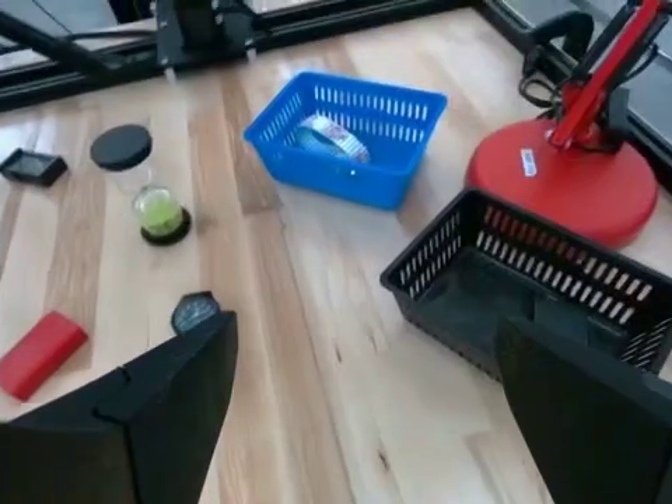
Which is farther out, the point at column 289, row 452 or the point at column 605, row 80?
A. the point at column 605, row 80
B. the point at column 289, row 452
A.
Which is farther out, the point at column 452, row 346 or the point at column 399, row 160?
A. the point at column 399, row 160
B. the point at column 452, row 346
A.
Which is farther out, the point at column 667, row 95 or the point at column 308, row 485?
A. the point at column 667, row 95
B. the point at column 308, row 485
A.
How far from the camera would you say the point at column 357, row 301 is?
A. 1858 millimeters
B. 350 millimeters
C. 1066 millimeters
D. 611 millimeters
B.
